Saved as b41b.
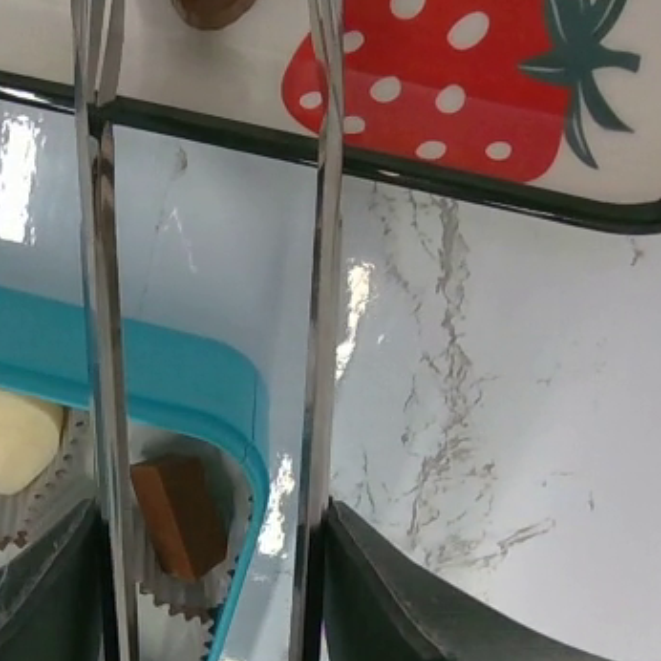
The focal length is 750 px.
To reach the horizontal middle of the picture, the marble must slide left.
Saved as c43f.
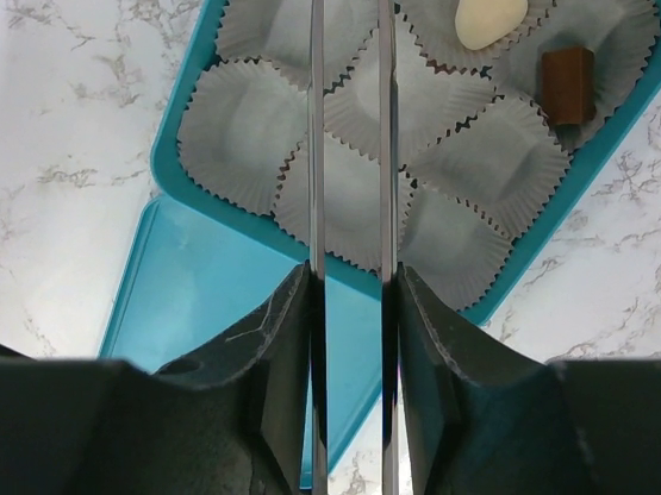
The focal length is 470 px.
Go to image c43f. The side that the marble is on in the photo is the left.
